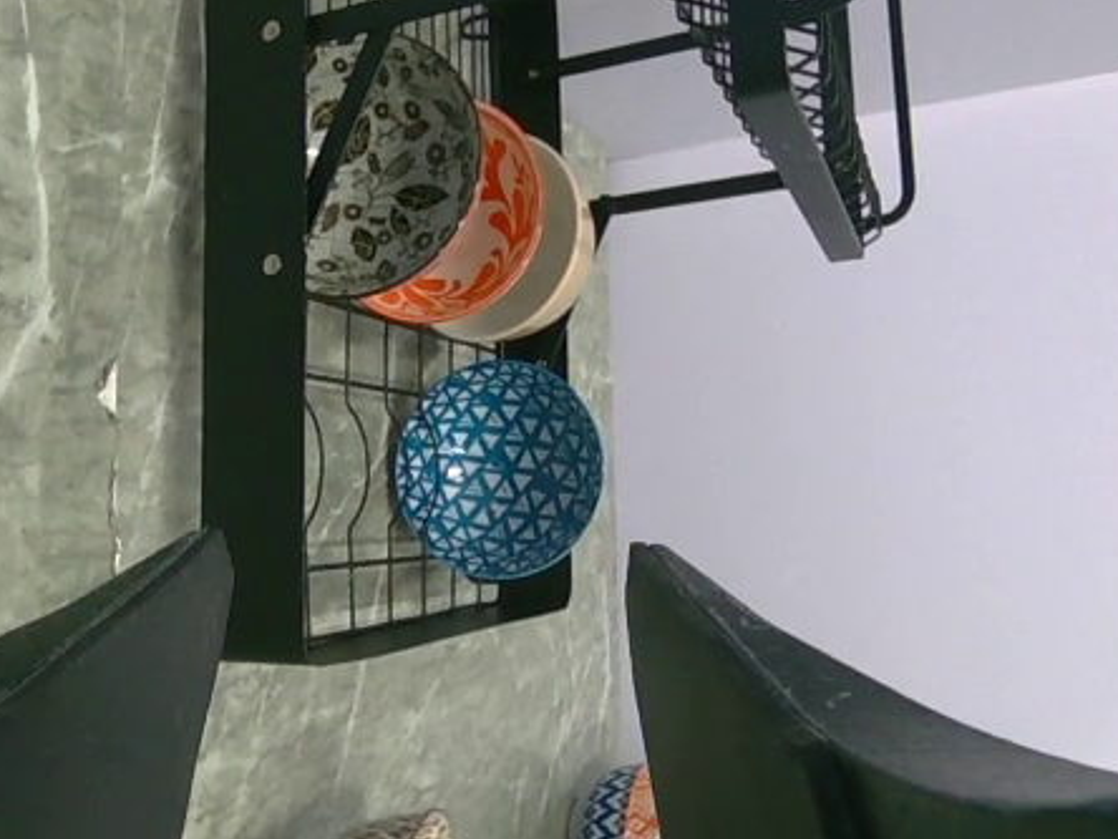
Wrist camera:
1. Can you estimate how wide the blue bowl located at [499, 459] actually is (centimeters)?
11.6 cm
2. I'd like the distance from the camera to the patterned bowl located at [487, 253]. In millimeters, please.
492 mm
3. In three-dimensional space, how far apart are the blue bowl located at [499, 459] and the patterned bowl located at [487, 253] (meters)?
0.119 m
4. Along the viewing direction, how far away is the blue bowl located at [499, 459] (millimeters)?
548 mm
